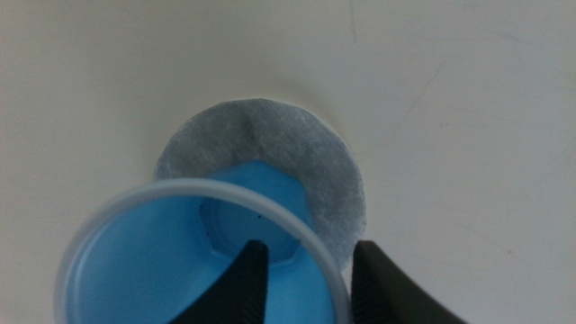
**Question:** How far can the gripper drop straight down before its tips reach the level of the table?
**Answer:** 6.4 centimetres

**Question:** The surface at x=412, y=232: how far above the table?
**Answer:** 0.0 centimetres

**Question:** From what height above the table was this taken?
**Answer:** 17.4 centimetres

